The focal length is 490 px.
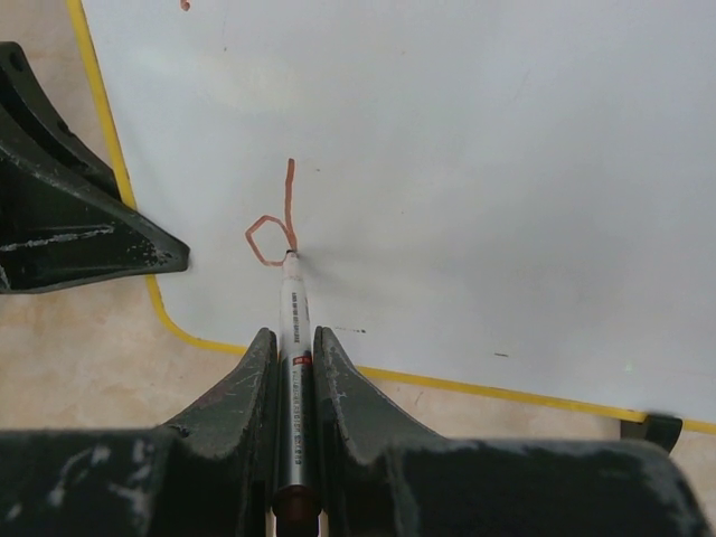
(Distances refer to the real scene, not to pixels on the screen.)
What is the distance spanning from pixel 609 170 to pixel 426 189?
6.1 cm

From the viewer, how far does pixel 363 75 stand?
0.166m

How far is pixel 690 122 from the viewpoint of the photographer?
159mm

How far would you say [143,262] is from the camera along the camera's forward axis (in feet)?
0.722

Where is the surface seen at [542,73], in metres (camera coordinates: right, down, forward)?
(0.057, -0.061, 0.157)

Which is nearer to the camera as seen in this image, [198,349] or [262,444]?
[262,444]

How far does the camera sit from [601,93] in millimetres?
158

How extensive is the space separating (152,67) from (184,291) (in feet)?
0.359

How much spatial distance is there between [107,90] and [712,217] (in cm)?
22.7

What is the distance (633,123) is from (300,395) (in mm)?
137

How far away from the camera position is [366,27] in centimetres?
15.7

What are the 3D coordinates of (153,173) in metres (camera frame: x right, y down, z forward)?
(-0.089, -0.041, 0.203)

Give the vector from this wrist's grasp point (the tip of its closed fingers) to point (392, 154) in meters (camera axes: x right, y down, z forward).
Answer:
(0.030, -0.063, 0.033)

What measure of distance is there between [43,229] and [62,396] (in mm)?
131

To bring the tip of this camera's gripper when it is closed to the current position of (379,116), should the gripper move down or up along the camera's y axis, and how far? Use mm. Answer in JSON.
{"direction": "up", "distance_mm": 75}

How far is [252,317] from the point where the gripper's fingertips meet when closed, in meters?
0.101

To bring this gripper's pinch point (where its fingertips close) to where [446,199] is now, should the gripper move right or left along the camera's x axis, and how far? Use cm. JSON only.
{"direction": "right", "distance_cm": 5.1}

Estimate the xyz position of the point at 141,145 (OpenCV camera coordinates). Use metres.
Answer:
(-0.091, -0.052, 0.196)

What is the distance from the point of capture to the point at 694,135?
0.162 m

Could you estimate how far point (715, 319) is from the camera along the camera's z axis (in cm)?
20.1

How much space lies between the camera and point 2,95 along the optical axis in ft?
0.633

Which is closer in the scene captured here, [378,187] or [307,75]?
[307,75]

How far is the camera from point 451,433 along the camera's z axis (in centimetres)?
26.4

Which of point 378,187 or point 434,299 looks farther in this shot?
point 434,299

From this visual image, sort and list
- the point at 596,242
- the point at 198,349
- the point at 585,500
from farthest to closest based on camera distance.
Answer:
1. the point at 198,349
2. the point at 596,242
3. the point at 585,500

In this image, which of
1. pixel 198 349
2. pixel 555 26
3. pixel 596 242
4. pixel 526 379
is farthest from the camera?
pixel 198 349
